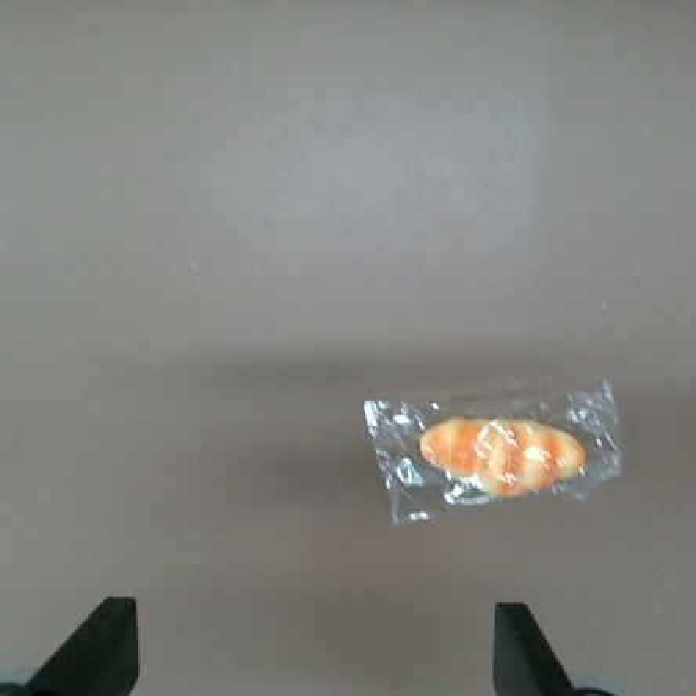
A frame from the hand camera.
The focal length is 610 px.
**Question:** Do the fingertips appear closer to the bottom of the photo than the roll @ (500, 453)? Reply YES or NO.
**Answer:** YES

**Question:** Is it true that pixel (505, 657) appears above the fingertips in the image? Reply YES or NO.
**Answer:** NO

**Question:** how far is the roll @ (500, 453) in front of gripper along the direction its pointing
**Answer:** 31.3 cm

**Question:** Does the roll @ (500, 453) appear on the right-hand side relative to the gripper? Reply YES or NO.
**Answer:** YES

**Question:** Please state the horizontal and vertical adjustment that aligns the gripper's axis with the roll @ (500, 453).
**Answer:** 12.9 cm right; 5.5 cm down

